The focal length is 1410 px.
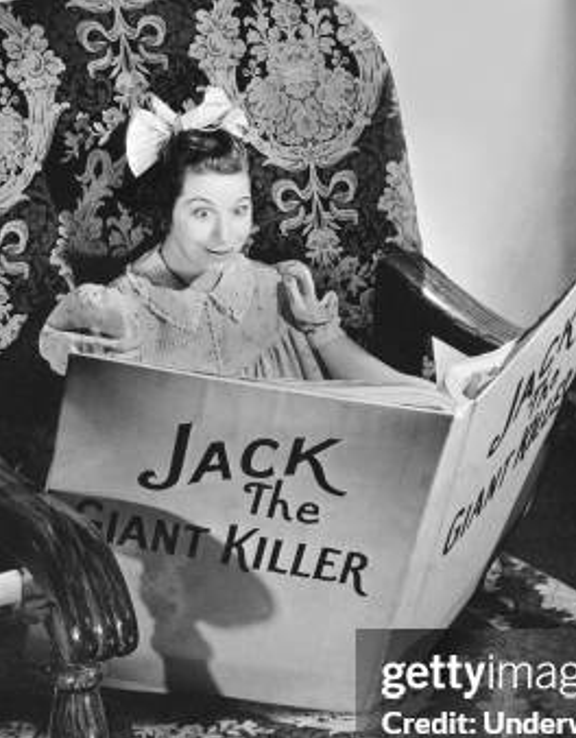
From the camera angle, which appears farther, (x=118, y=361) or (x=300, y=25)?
(x=300, y=25)

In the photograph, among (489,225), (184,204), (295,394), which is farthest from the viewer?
(489,225)

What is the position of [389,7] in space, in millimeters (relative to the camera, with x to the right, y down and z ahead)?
(133, -467, 1869)

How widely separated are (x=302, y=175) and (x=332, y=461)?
16.4 inches

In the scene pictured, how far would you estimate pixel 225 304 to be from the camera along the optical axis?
112 centimetres

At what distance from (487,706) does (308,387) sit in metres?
0.27

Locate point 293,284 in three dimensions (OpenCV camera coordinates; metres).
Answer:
(0.00, -0.07, 1.17)

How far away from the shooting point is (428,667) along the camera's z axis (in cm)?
100

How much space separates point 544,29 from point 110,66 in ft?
3.16

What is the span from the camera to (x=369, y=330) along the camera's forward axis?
1.26 metres

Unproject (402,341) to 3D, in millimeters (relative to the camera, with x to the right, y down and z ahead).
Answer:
(102, -24, 1264)

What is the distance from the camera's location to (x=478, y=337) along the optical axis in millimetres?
1213

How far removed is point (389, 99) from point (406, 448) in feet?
1.61

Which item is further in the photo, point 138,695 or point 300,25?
point 300,25

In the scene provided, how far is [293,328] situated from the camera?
117 cm

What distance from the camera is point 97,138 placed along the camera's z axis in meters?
1.16

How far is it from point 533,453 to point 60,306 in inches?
15.1

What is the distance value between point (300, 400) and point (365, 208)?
0.41 metres

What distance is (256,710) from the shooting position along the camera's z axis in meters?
0.97

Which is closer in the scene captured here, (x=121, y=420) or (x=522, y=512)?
(x=121, y=420)

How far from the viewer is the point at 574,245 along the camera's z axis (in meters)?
2.06

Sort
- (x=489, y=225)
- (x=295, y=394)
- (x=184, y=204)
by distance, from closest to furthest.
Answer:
(x=295, y=394) < (x=184, y=204) < (x=489, y=225)

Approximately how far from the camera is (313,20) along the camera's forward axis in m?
1.24
